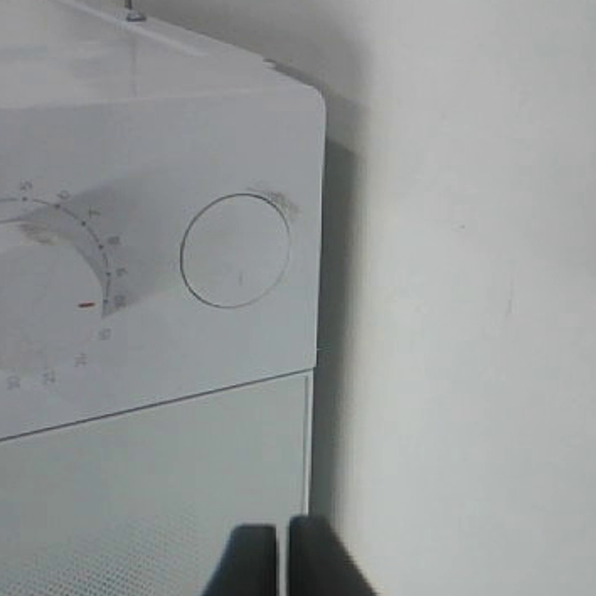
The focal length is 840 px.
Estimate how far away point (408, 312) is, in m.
0.253
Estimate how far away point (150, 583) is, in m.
0.287
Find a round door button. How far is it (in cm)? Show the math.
Pixel: (234, 250)
Edges: (235, 196), (235, 307)
Size in the image = 307 - 196 = 111 px
Actual size ~ 3.4 cm
Depth = focal length * actual size / size in the image = 840 * 3.4 / 111 = 25.7 cm
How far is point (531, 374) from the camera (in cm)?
20.4
